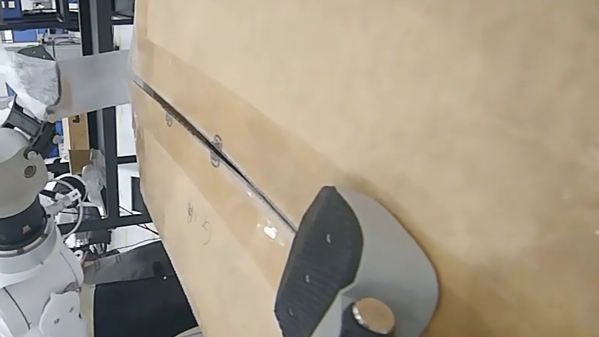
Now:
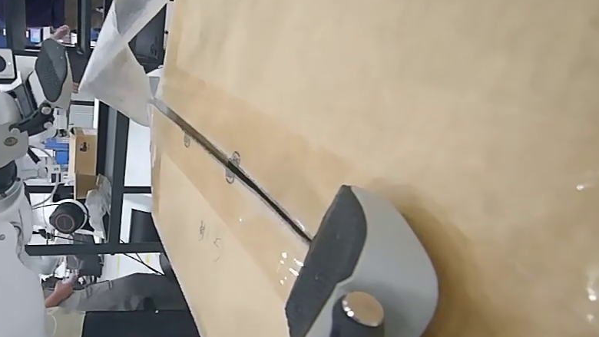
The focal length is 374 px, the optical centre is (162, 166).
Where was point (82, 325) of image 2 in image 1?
[93, 298]
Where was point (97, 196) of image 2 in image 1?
[93, 171]
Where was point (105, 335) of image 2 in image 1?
[116, 306]
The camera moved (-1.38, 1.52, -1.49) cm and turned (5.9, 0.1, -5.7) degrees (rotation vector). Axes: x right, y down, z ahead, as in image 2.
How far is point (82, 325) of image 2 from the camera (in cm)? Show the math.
In image 1: (93, 298)
Lens distortion: small
With the camera's turn undone = (93, 298) rotated by (-5.9, -0.1, 5.7) degrees = (74, 335)
Disparity in y = 335 - 325 = 10 px
Pixels from centre = 335 - 166 = 169 px
Depth = (focal length * move down - pixels from centre * move ahead) / disparity = (374 * 1.52 - 169 * (-1.49)) / 10 = (568.48 - (-251.81)) / 10 = 820.29 / 10 = 82.0 cm
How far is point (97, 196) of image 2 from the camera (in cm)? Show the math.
In image 1: (93, 171)
Lens distortion: small
With the camera's turn undone = (93, 171) rotated by (-5.9, -0.1, 5.7) degrees = (90, 203)
Disparity in x = 90 - 97 = -7 px, too small to triangulate
Depth: about 84.5 cm
